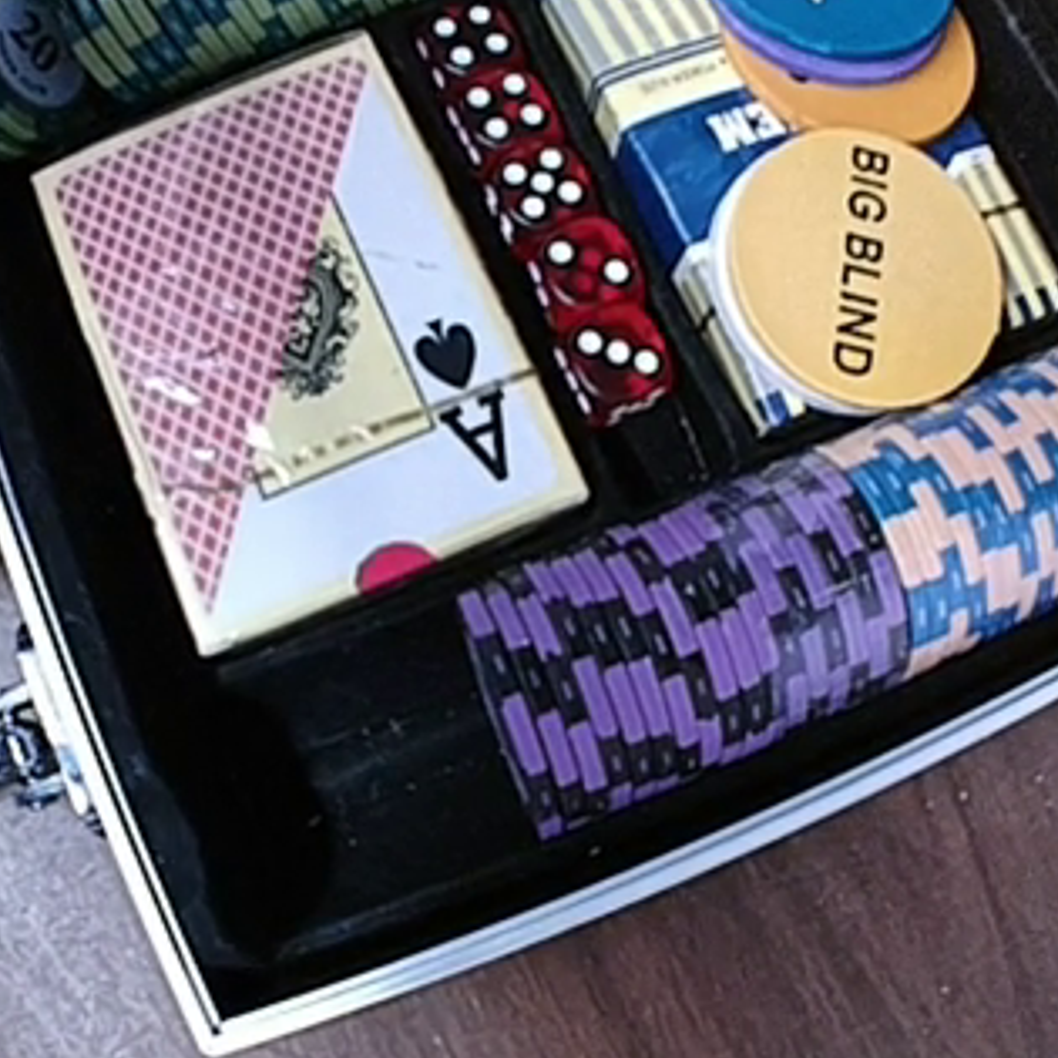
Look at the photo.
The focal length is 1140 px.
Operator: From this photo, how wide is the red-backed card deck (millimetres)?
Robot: 63
